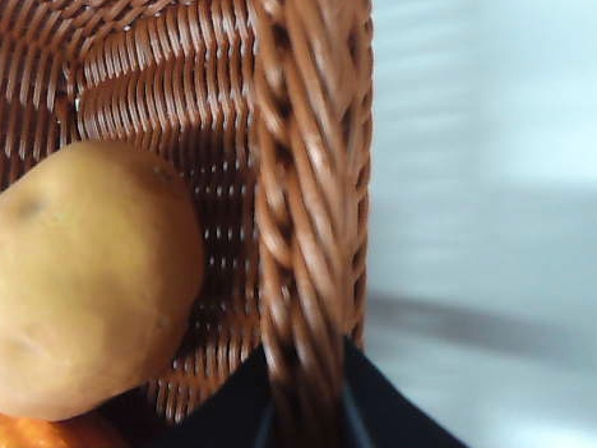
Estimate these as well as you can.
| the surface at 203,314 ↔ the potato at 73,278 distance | 0.065m. |
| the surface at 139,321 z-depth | 0.174m. |
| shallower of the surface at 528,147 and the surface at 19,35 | The surface at 528,147. |
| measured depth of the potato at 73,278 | 0.166m. |
